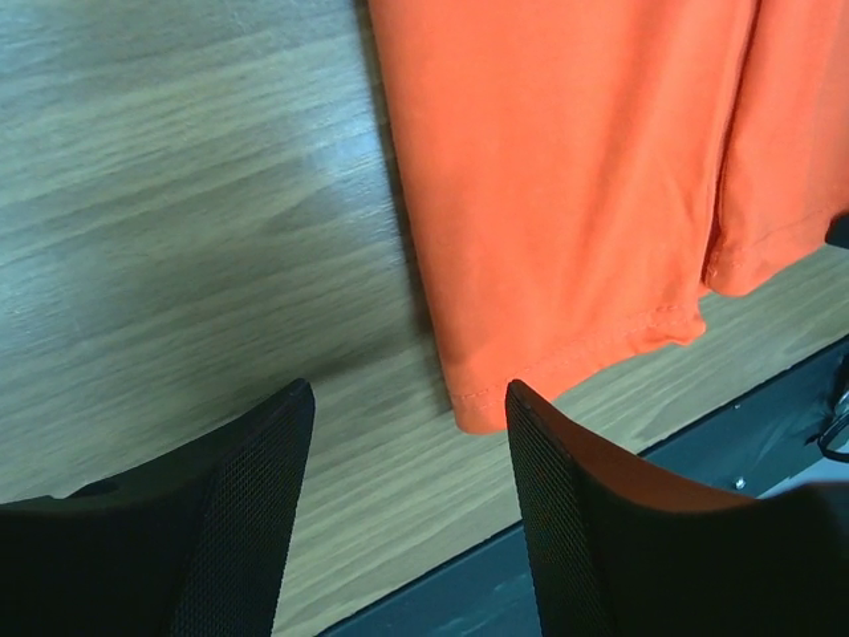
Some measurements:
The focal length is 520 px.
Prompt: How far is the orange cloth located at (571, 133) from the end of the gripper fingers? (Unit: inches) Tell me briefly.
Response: Something like 3.5 inches.

